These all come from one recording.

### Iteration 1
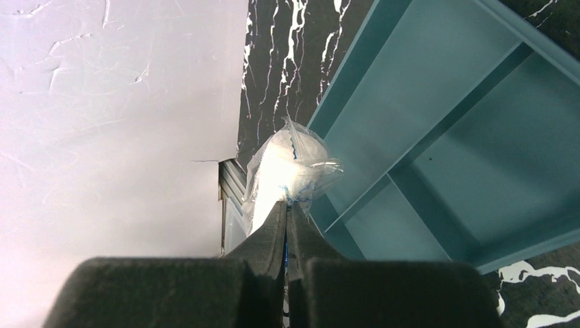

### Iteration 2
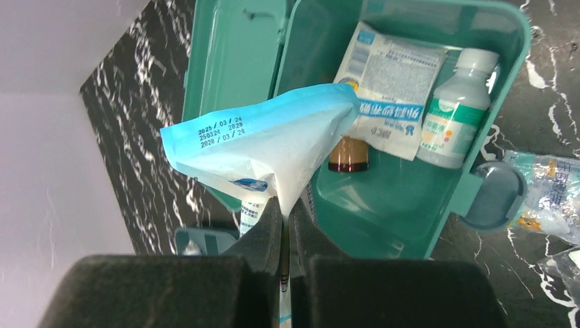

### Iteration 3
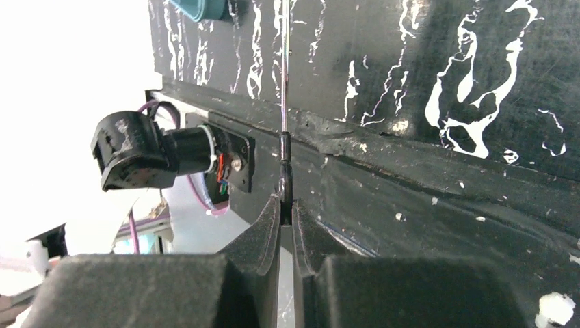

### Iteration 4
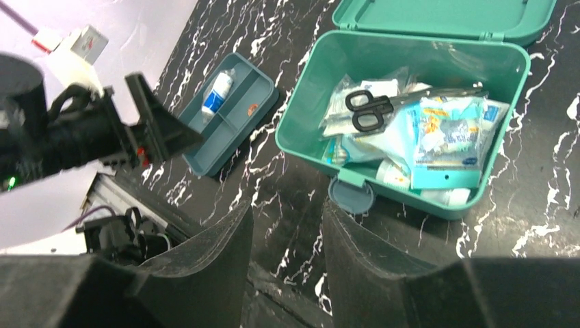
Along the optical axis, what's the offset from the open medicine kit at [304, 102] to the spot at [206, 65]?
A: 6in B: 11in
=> B
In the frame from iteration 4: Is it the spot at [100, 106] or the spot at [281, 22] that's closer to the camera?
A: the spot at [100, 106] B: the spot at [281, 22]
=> A
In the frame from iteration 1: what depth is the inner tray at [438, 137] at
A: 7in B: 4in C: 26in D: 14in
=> A
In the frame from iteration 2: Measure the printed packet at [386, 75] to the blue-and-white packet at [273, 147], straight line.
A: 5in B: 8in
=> B
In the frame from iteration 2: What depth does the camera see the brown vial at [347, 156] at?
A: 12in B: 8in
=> A
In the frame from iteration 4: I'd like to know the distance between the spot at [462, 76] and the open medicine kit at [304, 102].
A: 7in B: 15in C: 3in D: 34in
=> A
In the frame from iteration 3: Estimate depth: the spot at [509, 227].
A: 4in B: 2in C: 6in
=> C
